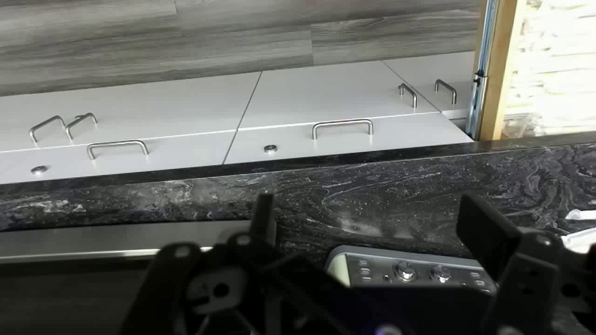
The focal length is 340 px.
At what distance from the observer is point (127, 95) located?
3.232 ft

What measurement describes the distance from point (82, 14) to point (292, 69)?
2.388 feet

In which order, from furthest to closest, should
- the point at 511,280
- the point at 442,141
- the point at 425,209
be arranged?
1. the point at 442,141
2. the point at 425,209
3. the point at 511,280

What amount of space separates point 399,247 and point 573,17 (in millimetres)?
449

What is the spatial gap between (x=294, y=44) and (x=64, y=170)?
0.851 meters

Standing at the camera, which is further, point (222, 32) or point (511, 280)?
point (222, 32)

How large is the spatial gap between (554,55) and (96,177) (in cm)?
75.8

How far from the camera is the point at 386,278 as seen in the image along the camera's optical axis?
1.646 feet

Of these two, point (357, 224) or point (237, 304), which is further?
point (357, 224)

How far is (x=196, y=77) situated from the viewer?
1.209m

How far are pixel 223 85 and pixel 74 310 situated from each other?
68.0 cm

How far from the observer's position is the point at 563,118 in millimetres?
585

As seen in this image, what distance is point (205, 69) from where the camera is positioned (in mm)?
1228

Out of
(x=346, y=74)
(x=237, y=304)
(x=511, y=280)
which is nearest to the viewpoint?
(x=511, y=280)

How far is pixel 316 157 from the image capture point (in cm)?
51.5

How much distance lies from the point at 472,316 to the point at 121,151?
661 mm

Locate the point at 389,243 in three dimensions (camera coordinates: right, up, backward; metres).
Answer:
(0.145, -0.122, -0.558)

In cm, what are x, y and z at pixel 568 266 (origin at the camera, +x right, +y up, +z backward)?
(8.7, -3.2, -11.1)

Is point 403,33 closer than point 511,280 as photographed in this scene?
No

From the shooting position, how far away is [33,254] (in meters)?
0.510

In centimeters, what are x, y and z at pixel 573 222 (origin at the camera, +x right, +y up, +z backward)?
(44.2, -8.7, -55.4)

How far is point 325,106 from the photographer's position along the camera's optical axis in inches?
30.19

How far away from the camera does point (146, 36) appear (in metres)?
1.174
